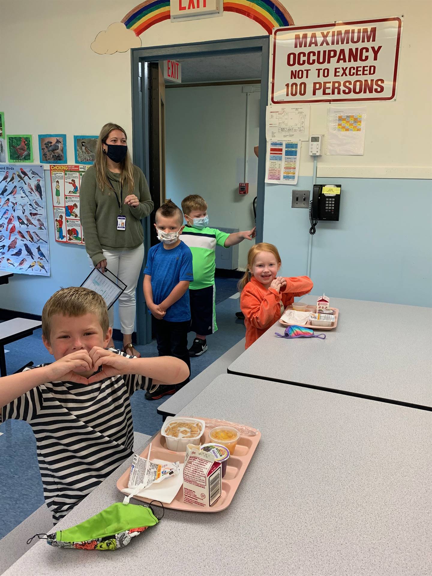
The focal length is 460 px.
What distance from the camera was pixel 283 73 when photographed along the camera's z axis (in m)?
2.90

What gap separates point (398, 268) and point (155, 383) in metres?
2.11

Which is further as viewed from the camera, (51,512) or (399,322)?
(399,322)

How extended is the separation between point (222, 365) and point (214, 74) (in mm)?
4829

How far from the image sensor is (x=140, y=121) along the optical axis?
337 centimetres

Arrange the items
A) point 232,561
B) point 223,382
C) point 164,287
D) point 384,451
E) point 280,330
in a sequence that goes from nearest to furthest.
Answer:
point 232,561 < point 384,451 < point 223,382 < point 280,330 < point 164,287

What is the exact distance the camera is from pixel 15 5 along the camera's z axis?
3.58 metres

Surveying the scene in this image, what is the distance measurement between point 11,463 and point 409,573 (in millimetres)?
1934

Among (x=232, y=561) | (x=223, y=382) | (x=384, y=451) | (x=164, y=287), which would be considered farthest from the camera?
(x=164, y=287)

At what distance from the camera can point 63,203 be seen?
376 cm

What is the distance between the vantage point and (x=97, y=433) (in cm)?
115

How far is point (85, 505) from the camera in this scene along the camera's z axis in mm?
881

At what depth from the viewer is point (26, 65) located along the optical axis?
366cm

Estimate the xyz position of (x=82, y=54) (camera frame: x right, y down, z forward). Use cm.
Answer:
(-100, -175, 343)

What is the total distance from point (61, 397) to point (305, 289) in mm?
1505

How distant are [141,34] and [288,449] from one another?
313 centimetres

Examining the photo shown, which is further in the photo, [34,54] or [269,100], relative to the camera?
[34,54]

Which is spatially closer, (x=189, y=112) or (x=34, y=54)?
(x=34, y=54)

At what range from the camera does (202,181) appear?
6.55 metres

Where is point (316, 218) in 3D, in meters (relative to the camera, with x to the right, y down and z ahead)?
(0.66, -0.45, 2.98)

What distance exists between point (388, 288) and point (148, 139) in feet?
6.71

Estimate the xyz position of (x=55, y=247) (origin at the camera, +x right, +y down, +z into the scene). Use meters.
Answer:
(-1.37, -0.35, 3.91)

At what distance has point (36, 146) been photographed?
3.78 m
